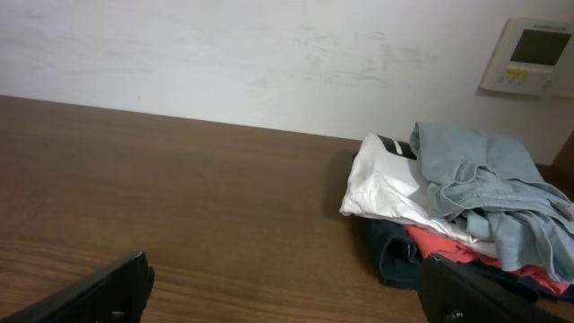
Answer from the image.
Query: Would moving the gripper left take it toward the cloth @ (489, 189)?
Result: Nope.
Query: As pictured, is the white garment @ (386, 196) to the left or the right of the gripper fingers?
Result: right
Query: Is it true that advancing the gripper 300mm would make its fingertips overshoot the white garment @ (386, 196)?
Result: Yep.
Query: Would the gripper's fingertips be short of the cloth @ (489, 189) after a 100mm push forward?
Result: Yep.
